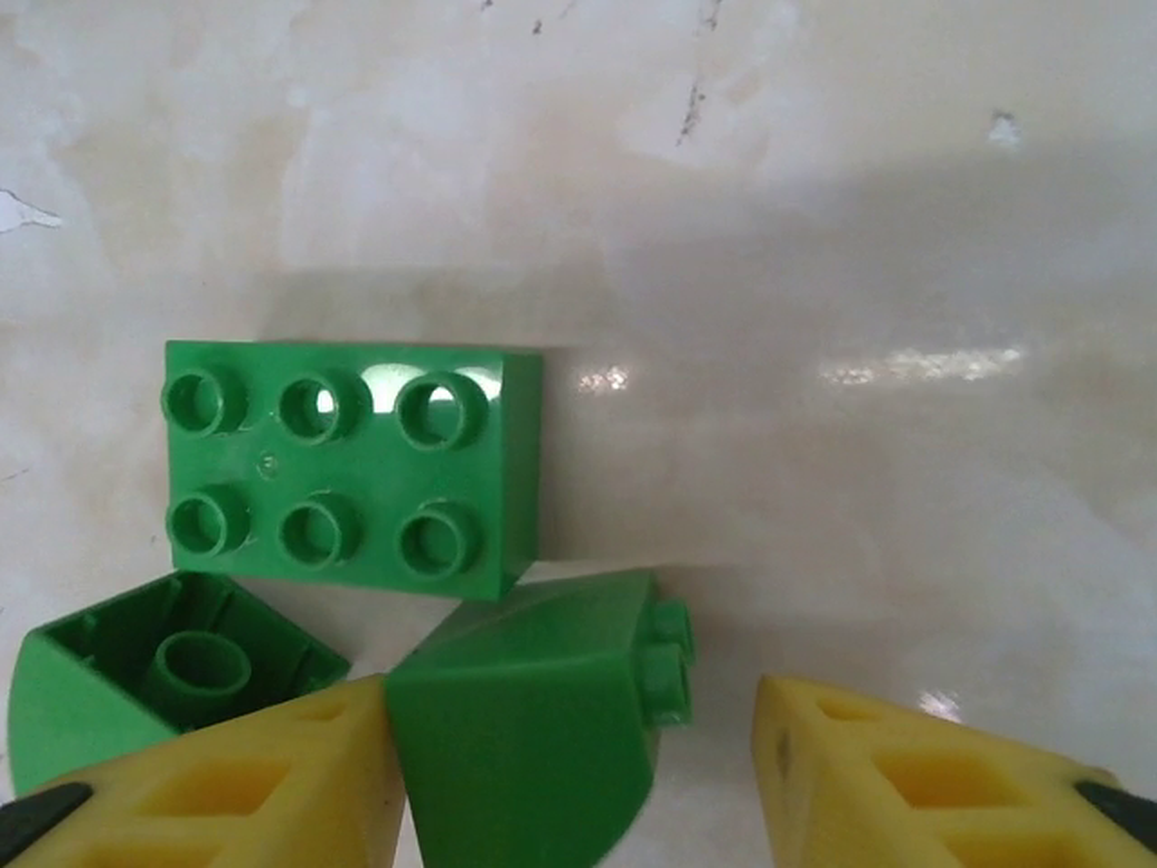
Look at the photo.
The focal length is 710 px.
Operator: A guess about which side of the curved green lego seen at (525,724) the green six-stud brick seen at (344,471) is on turned out correct. Which side was guessed, right or left?
Robot: left
Operator: Which way do you tap the green six-stud brick seen at (344,471), left or right in this view, to open the gap between it and the curved green lego seen at (525,724)?
Robot: left
